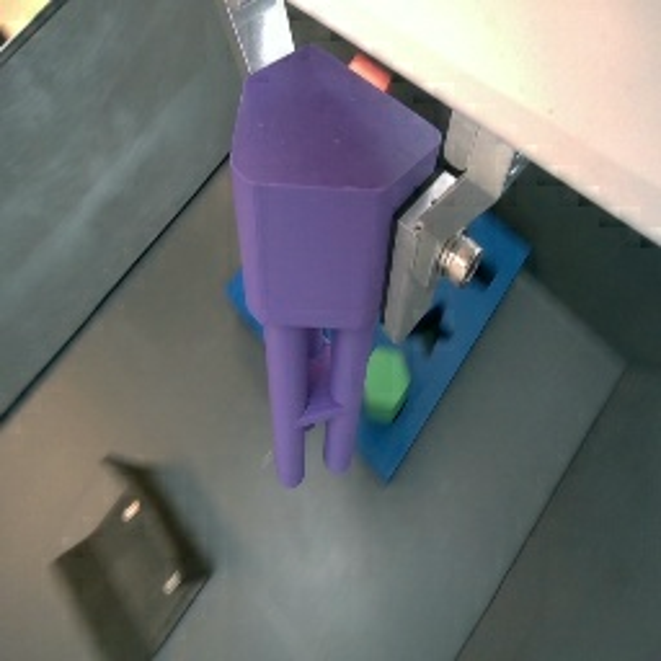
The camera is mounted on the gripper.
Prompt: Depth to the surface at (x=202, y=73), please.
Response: Approximately 51.5 cm

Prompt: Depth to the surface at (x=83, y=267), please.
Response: Approximately 49.3 cm

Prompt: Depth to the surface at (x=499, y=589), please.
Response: Approximately 37.7 cm

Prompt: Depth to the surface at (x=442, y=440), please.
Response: Approximately 42.3 cm

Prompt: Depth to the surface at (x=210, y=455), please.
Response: Approximately 44.8 cm

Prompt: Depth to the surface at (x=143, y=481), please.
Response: Approximately 41.5 cm

